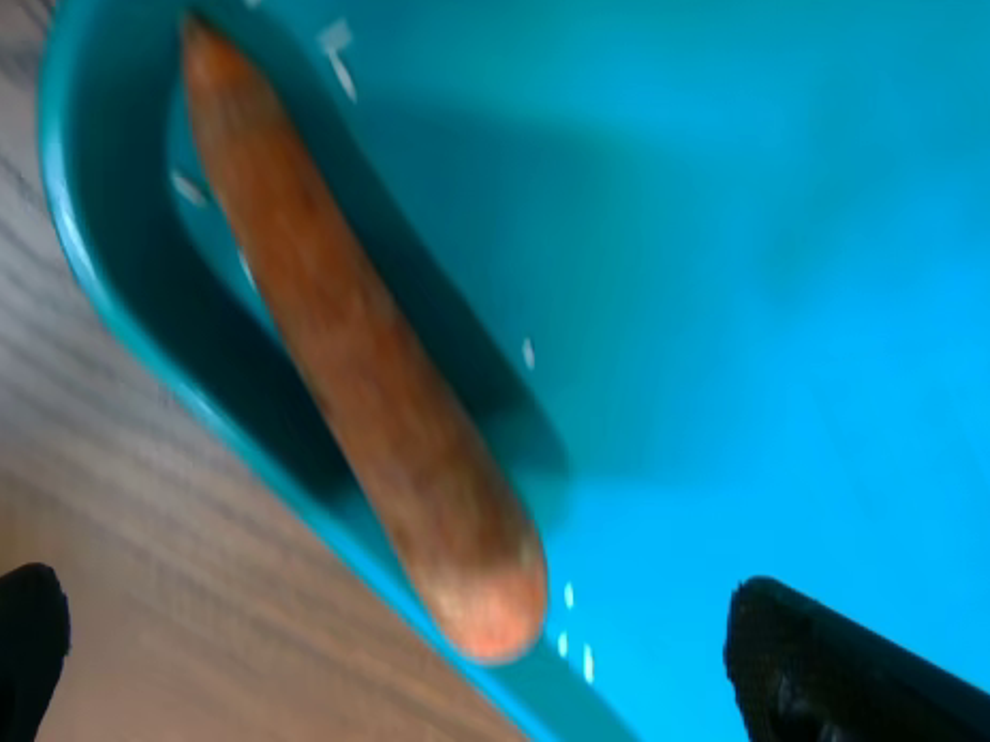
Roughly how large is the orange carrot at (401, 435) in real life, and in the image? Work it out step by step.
Actual span ≈ 12.1 cm
Edges: (182, 69), (528, 647)
Span in pixels = √((528 − 182)² + (647 − 69)²) = 674 px
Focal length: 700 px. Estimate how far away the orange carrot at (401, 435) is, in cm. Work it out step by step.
Distance from the camera = focal length × actual span ÷ span in pixels = 700 × 12.1 ÷ 674 = 12.6 cm
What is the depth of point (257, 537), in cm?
16.4
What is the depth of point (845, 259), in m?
0.127
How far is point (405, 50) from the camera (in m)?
0.108
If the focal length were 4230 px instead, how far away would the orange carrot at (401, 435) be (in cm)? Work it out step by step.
Distance from the camera = focal length × actual span ÷ span in pixels = 4230 × 12.1 ÷ 674 = 75.9 cm
